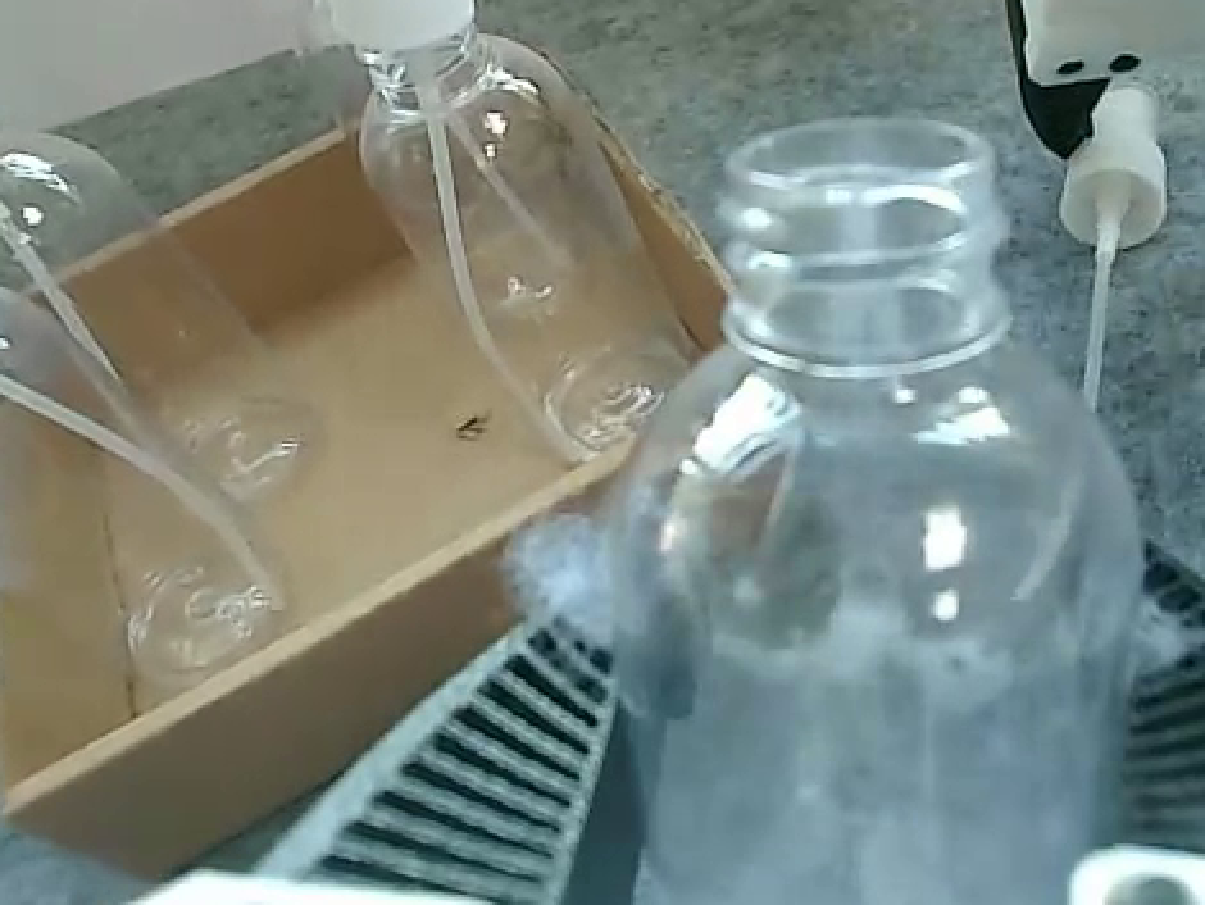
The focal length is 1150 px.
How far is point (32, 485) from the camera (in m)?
0.263
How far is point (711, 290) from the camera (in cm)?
23.9
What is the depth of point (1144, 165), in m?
0.258
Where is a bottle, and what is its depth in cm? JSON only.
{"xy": [483, 160], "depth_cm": 20.2}
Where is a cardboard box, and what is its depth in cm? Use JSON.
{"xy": [398, 519], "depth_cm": 26.3}
